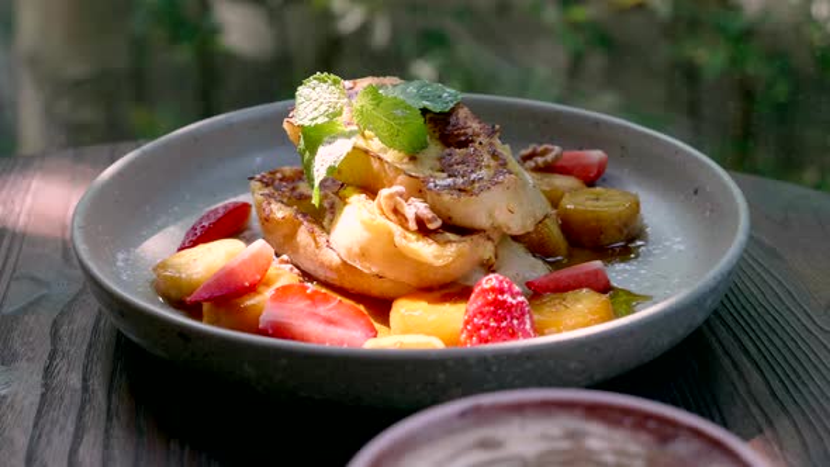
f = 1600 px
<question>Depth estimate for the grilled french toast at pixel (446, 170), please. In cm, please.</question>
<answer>57.4 cm</answer>
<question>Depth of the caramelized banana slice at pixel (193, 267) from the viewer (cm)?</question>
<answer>55.8 cm</answer>
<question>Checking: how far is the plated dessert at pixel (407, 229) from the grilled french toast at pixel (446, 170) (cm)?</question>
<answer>3.1 cm</answer>
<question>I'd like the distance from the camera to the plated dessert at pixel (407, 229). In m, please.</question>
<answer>0.556 m</answer>
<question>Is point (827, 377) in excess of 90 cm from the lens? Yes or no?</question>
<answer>no</answer>
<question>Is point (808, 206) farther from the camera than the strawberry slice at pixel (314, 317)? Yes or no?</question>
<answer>yes</answer>
